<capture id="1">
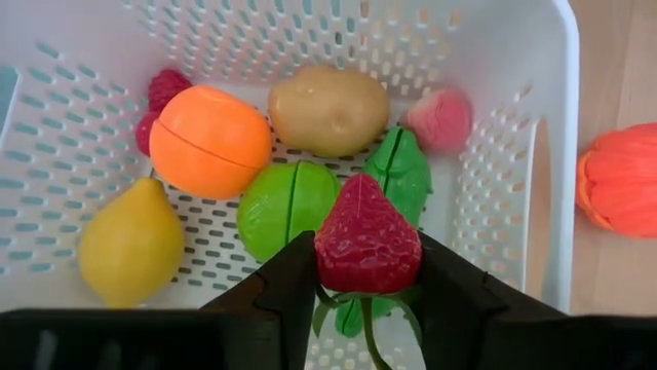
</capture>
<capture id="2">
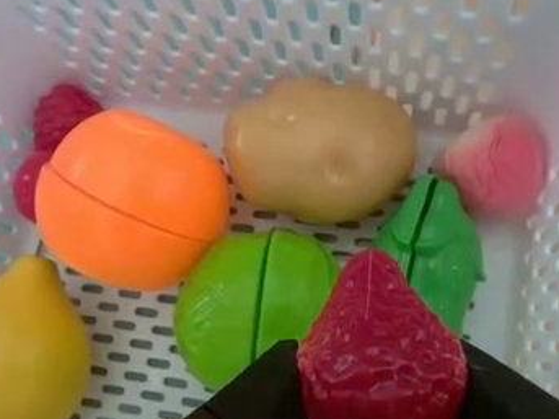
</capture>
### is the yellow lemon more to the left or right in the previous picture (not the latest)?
left

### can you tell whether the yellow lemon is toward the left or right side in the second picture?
left

